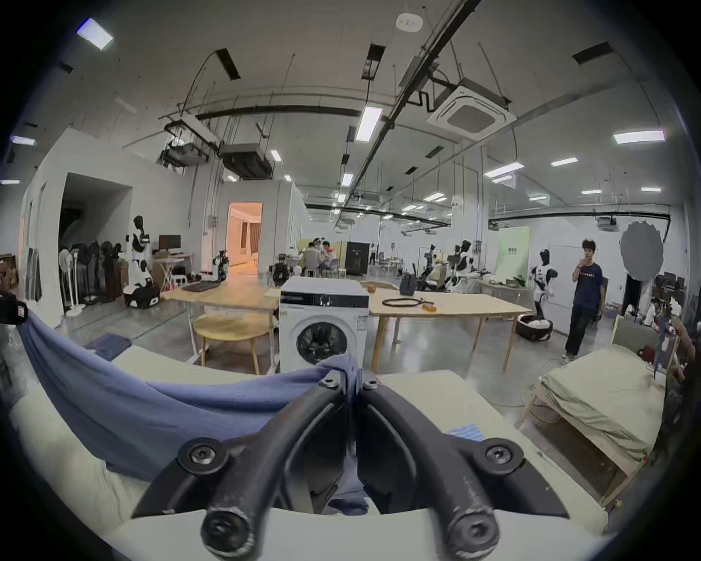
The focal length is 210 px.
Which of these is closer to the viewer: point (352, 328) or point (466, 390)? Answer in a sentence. Point (466, 390) is closer to the camera.
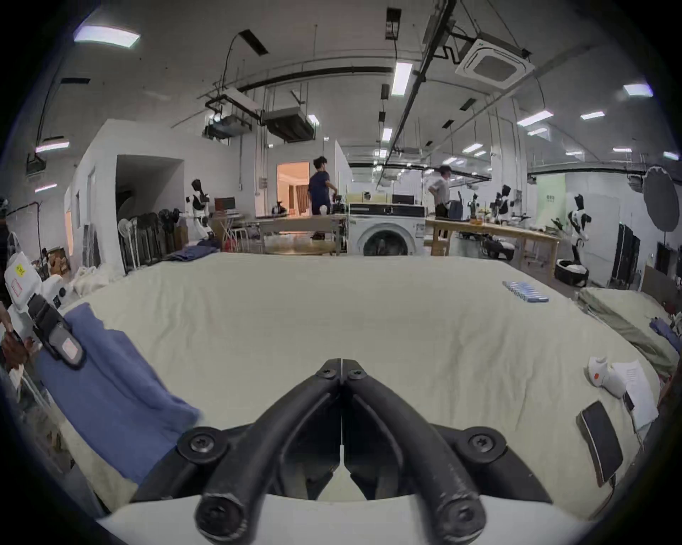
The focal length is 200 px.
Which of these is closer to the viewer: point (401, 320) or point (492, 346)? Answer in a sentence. Point (492, 346) is closer to the camera.
